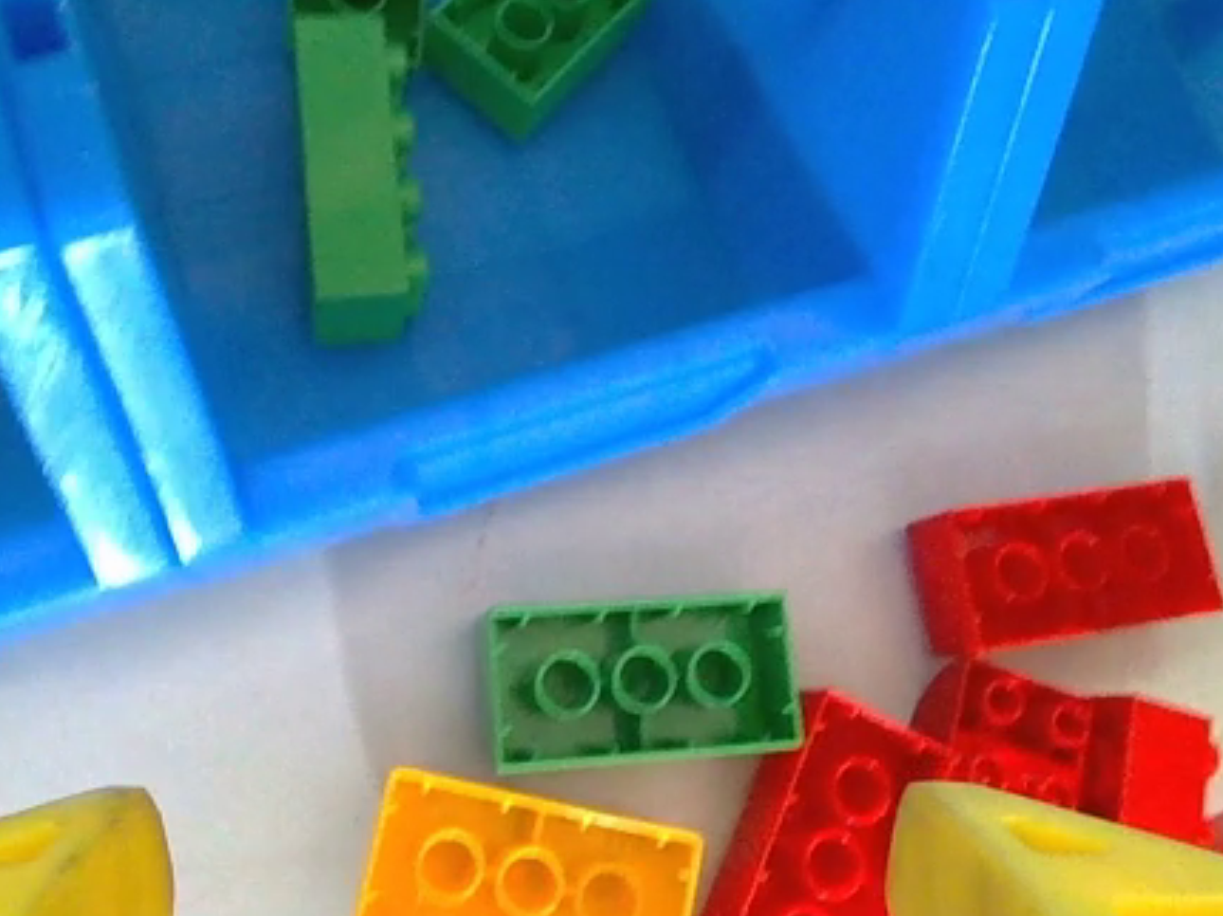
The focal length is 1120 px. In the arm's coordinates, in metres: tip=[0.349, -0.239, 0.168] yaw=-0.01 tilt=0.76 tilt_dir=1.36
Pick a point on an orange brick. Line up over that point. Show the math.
Orange brick: pixel (527, 883)
Going straight down, the gripper lands at: (405, 798)
Error right in the picture: about 0.024 m
Error up in the picture: about -0.016 m
Picture right, in the arm's axes = (cos(yaw), sin(yaw)) = (cos(-0.01), sin(-0.01)) = (1.000, -0.010)
Picture up, in the arm's axes = (-sin(yaw), cos(yaw)) = (0.010, 1.000)
Move = error right * picture right + error up * picture up = 0.024 * (1.000, -0.010) + (-0.016) * (0.010, 1.000) = (0.024, -0.016) m
New position = tip + move = (0.349, -0.239) + (0.024, -0.016) = (0.373, -0.255) m
Length of the move = sqrt(0.024^2 + (-0.016)^2) = 0.029 m
Lined up already (within 0.02 m)? 0.029 >= 0.02, so no
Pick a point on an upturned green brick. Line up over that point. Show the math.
Upturned green brick: pixel (641, 681)
Going straight down, the gripper lands at: (405, 798)
Error right in the picture: about 0.049 m
Error up in the picture: about 0.023 m
Picture right, in the arm's axes = (cos(yaw), sin(yaw)) = (cos(-0.01), sin(-0.01)) = (1.000, -0.010)
Picture up, in the arm's axes = (-sin(yaw), cos(yaw)) = (0.010, 1.000)
Move = error right * picture right + error up * picture up = 0.049 * (1.000, -0.010) + 0.023 * (0.010, 1.000) = (0.049, 0.023) m
New position = tip + move = (0.349, -0.239) + (0.049, 0.023) = (0.398, -0.216) m
Length of the move = sqrt(0.049^2 + 0.023^2) = 0.054 m
Lined up already (within 0.02 m)? 0.054 >= 0.02, so no
